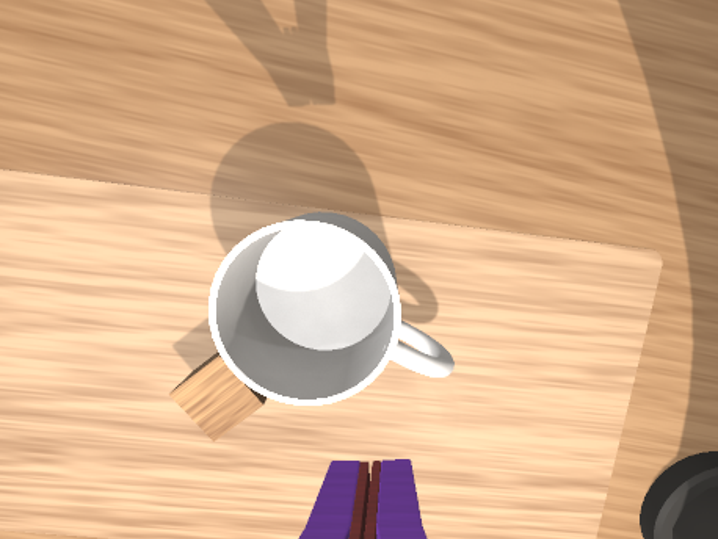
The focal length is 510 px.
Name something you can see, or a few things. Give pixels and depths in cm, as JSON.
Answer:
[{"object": "mug", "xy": [314, 312], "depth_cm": 29.7}, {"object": "block", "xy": [217, 397], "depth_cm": 27.4}]

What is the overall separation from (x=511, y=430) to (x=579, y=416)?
0.044 metres

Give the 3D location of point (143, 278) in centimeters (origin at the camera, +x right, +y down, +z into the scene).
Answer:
(-12.2, 0.6, 30.2)

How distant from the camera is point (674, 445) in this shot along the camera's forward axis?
0.998ft

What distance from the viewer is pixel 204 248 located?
29.8 cm

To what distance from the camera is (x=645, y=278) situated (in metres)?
0.288

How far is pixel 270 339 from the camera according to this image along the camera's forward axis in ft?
0.926

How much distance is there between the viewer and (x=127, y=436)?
1.045 feet

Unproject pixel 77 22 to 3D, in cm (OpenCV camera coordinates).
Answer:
(-14.1, -12.4, 28.4)

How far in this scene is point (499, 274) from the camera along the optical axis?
11.50 inches

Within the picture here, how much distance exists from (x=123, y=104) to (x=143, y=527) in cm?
25.6

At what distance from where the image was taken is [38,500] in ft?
1.076

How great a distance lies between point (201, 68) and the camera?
0.284 meters

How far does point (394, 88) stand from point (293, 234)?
9.6 centimetres

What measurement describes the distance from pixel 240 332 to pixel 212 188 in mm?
89
